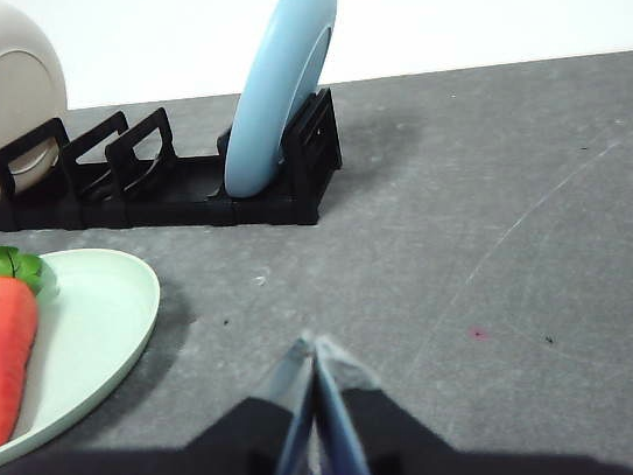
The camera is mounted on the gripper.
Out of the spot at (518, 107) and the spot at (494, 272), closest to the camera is the spot at (494, 272).
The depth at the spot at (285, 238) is 42 cm.
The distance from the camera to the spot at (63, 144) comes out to 57 cm.
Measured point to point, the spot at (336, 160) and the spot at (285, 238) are 13 cm apart.
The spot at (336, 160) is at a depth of 51 cm.
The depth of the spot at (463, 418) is 25 cm.
